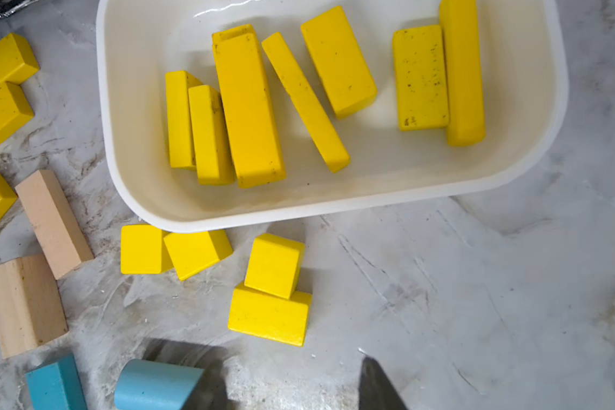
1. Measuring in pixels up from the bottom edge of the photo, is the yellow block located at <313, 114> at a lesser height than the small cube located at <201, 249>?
no
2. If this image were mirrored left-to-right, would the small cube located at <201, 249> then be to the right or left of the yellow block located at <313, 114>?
right
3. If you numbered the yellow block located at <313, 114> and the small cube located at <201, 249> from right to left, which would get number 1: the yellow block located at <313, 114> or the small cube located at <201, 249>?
the yellow block
